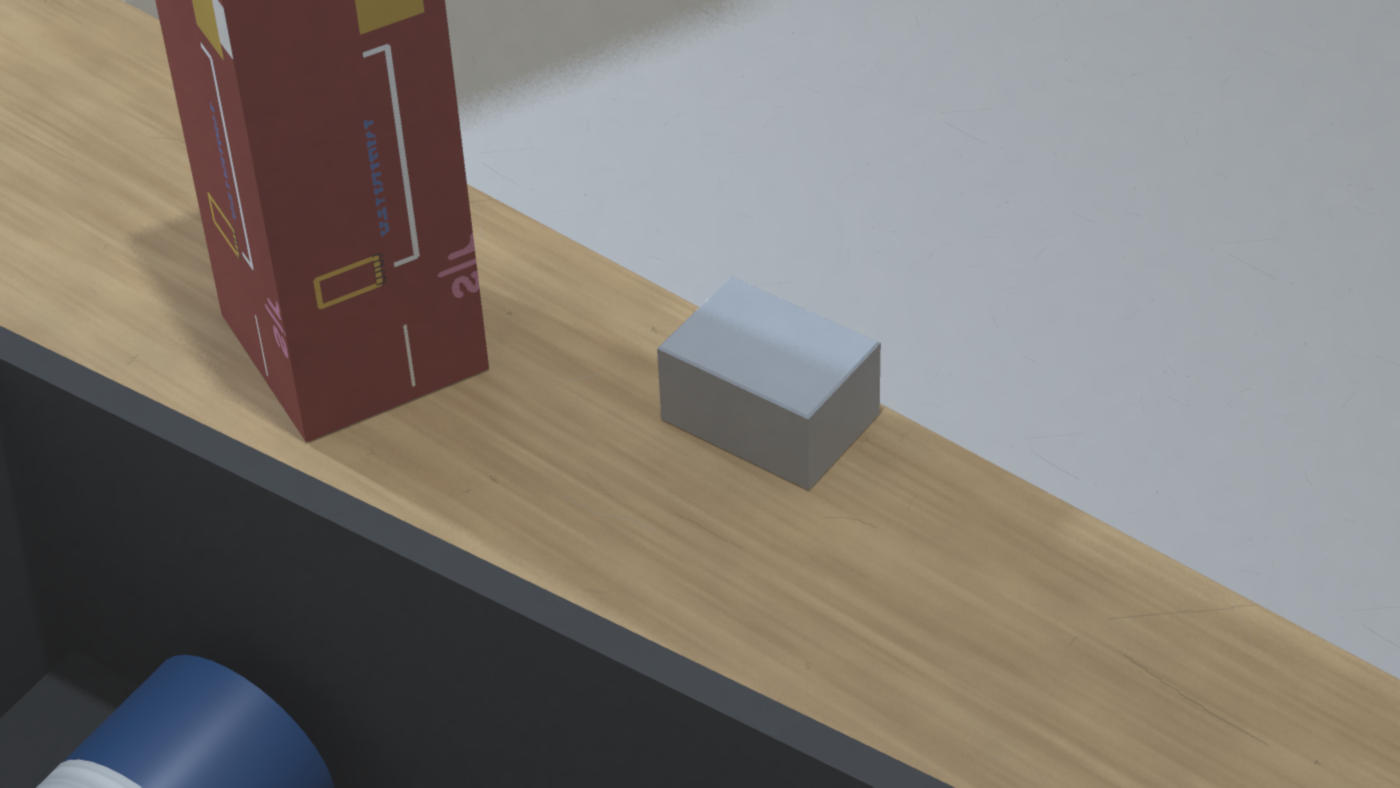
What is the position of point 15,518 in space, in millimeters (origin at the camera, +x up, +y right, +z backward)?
(-33, -184, -732)

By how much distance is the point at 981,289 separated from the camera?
2.209 metres

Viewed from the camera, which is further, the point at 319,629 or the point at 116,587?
the point at 116,587

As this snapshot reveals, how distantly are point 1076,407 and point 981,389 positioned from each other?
0.246 feet

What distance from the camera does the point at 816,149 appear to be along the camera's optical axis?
2.344 meters

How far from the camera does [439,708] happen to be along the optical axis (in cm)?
67.6

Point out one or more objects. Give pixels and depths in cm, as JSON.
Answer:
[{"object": "block", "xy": [769, 381], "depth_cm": 80.6}]

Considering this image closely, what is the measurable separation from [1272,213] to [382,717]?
66.16 inches

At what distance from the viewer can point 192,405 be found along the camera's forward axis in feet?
2.794

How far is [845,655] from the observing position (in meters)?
0.770

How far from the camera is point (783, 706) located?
604mm

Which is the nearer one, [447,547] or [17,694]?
[447,547]

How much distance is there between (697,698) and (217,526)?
0.481 feet

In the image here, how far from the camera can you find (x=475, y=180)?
7.642 feet

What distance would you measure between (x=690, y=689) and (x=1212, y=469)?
149.9 cm

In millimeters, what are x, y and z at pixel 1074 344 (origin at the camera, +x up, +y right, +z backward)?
(39, 297, -2159)

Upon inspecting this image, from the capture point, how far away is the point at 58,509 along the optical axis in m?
0.728

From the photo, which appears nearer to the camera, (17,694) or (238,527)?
(238,527)
